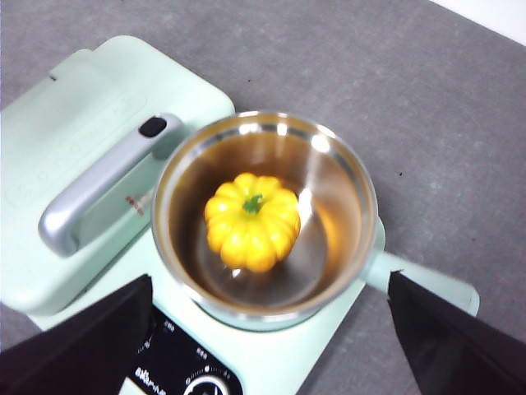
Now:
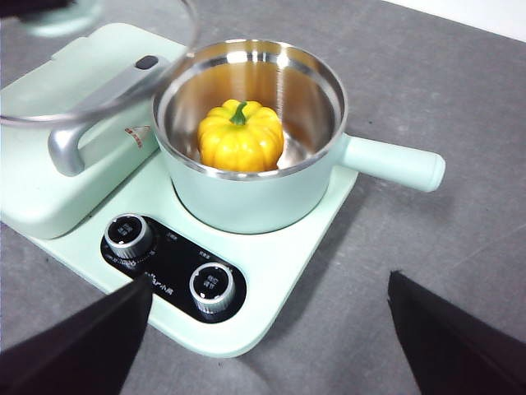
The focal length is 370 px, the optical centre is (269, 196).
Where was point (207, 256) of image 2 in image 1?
[204, 355]
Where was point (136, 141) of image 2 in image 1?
[136, 212]
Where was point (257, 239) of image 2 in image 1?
[260, 338]
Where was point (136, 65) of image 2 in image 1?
[140, 130]
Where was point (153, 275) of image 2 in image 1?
[146, 372]
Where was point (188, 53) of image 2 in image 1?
[200, 131]
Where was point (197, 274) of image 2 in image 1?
[191, 390]
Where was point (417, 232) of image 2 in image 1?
hidden
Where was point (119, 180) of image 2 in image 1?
[117, 252]
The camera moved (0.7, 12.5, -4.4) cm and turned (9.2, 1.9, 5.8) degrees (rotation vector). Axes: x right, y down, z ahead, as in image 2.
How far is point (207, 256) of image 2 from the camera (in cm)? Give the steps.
In image 1: (204, 355)
Lens distortion: small
Without the rotation = (204, 355) rotated by (-9.2, -1.9, -5.8) degrees = (206, 440)
Parallax in y = 440 - 256 = 184 px
Pixels from centre = 440 - 196 = 244 px
Depth = (focal length * move down - pixels from centre * move ahead) / parallax = (370 * 12.5 - 244 * (-4.4)) / 184 = (4625 - (-1073.6)) / 184 = 5698.6 / 184 = 31.0 cm
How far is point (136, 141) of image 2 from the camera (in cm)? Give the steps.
In image 1: (136, 212)
Lens distortion: small
Without the rotation = (136, 212) rotated by (-9.2, -1.9, -5.8) degrees = (124, 288)
Parallax in y = 288 - 141 = 147 px
Pixels from centre = 288 - 196 = 92 px
Depth = (focal length * move down - pixels from centre * move ahead) / parallax = (370 * 12.5 - 92 * (-4.4)) / 147 = (4625 - (-404.8)) / 147 = 5029.8 / 147 = 34.2 cm
